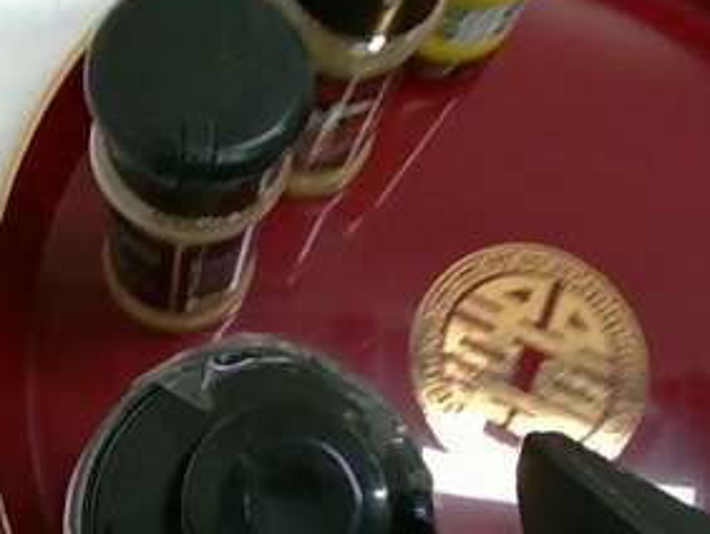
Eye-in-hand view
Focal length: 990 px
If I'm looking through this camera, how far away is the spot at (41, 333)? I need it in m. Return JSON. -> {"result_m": 0.253}
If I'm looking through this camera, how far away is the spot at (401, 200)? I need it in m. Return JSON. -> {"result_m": 0.294}
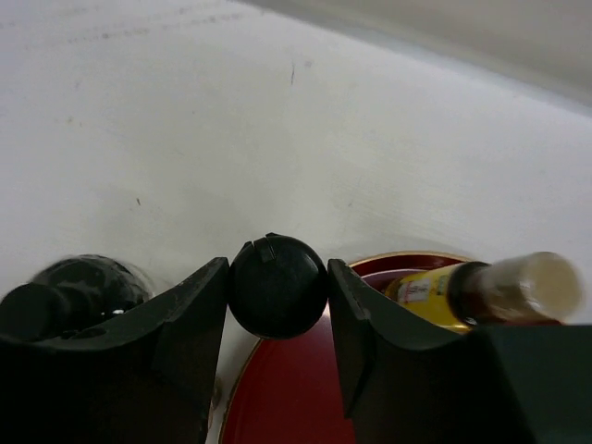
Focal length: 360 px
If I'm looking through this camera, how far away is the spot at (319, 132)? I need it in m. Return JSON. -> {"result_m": 0.326}
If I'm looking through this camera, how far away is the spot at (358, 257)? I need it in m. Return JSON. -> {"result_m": 0.301}
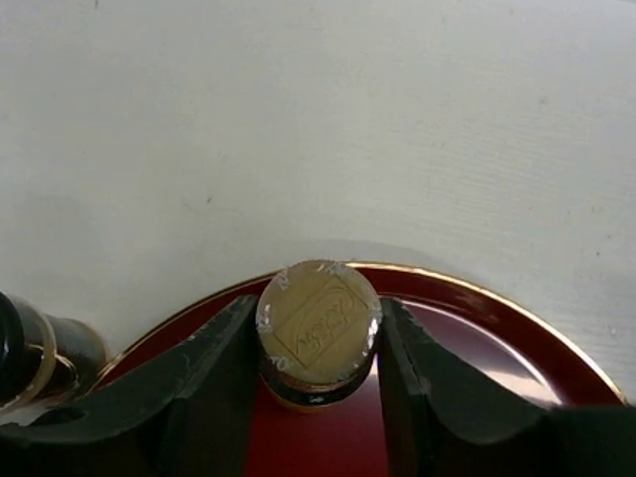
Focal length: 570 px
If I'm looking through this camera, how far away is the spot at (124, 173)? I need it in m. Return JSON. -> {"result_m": 0.293}
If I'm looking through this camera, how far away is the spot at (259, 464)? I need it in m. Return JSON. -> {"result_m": 0.258}
